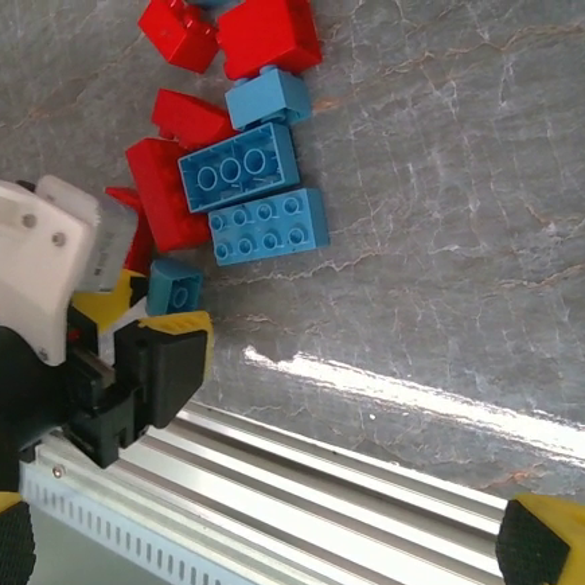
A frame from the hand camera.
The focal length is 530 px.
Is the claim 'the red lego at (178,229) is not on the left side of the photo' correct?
no
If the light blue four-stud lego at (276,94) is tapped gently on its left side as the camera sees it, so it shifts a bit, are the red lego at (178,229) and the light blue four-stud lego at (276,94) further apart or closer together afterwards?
further apart
